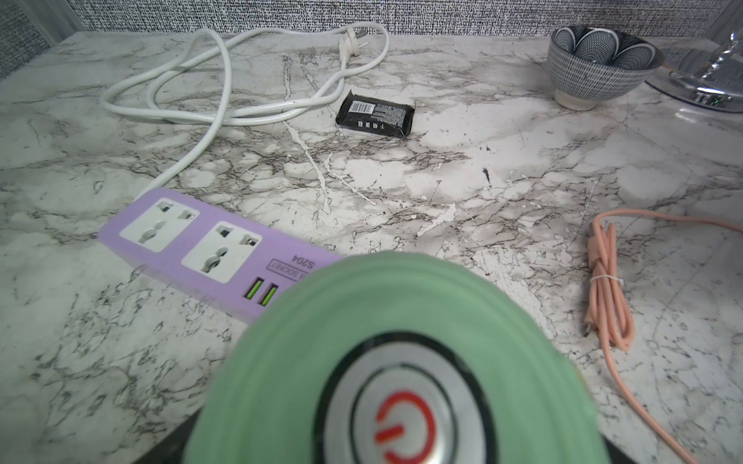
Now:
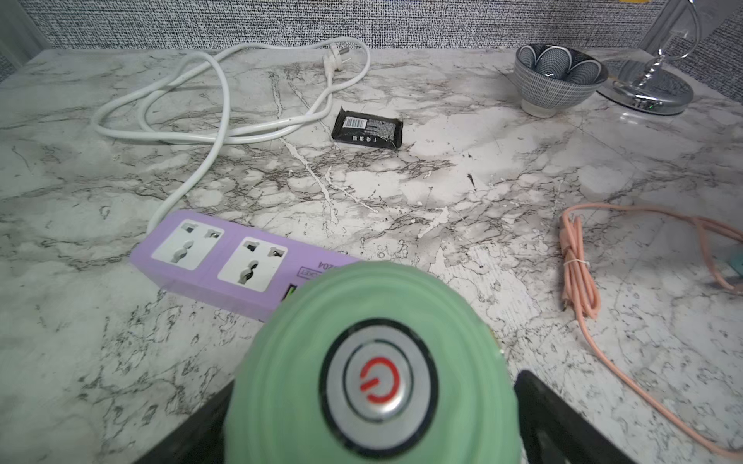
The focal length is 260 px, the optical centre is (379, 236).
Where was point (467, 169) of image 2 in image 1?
[483, 163]
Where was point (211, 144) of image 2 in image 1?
[210, 124]
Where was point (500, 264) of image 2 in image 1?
[511, 273]
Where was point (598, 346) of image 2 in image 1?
[627, 386]
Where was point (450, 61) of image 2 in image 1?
[477, 48]
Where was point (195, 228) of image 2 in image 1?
[171, 208]
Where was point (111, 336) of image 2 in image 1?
[76, 315]
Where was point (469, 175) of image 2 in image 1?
[485, 170]
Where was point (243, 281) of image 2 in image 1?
[207, 269]
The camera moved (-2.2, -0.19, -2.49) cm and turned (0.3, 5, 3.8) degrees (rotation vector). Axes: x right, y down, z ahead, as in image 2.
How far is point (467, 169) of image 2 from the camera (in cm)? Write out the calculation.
Match in image 1: (483, 163)
Lens distortion: small
With the camera's turn undone = (483, 163) rotated by (-0.3, -5, -3.8) degrees = (453, 161)
Disparity in x = 453 - 467 = -14 px
Pixels from centre = 453 - 379 = 74 px
Depth = (focal length * move right - pixels from centre * move ahead) / disparity = (260 * (-2.2) - 74 * (-2.49)) / (-14) = (-572 - (-184.26)) / (-14) = -387.74 / (-14) = 27.7 cm
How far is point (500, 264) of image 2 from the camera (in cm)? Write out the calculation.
Match in image 1: (511, 273)
Lens distortion: small
With the camera's turn undone = (511, 273) rotated by (-0.3, -5, -3.8) degrees = (486, 265)
Disparity in x = 486 - 500 = -14 px
Pixels from centre = 486 - 379 = 107 px
Depth = (focal length * move right - pixels from centre * move ahead) / disparity = (260 * (-2.2) - 107 * (-2.49)) / (-14) = (-572 - (-266.43)) / (-14) = -305.57 / (-14) = 21.8 cm
